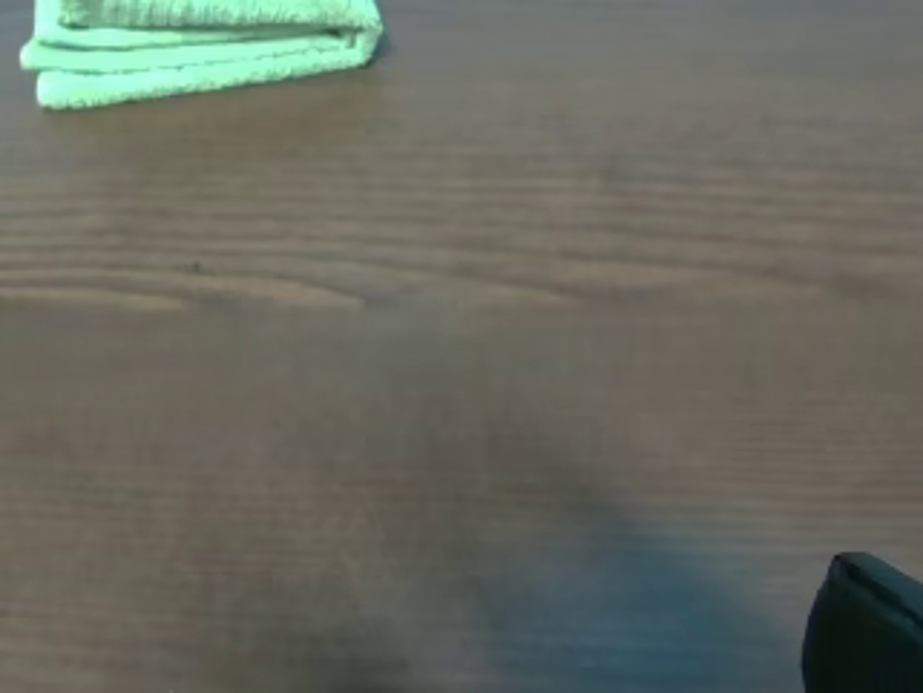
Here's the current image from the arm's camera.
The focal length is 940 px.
[request] How far forward is the lime-green cloth seen at 228,10, measured from the fingertips along where the gripper points?
[reply] Roughly 35.6 centimetres
[request] gripper to the lime-green cloth seen at 228,10: go left or go right?
[reply] Left
